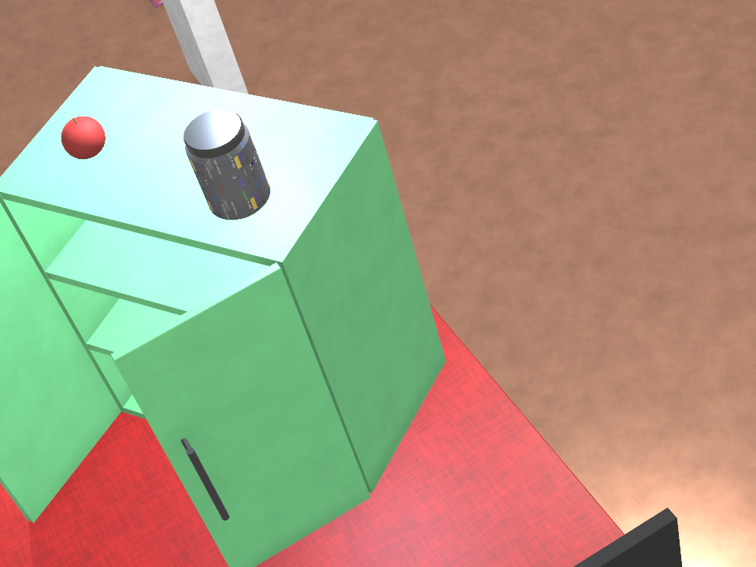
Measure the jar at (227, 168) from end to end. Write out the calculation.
Physical size ≈ 14.4 cm
Edge pixels: (206, 113), (247, 217)
Size in pixels = sqrt((247 - 206)^2 + (217 - 113)^2) = 112 px
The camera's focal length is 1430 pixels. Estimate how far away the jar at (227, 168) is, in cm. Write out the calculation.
Distance = focal length * physical size / size in pixels = 1430 * 14.4 / 112 = 183.9 cm
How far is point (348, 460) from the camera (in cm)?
209.9
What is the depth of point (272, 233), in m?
1.841
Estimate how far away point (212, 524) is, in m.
2.034
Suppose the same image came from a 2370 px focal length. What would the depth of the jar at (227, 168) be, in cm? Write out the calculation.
Distance = focal length * physical size / size in pixels = 2370 * 14.4 / 112 = 304.7 cm
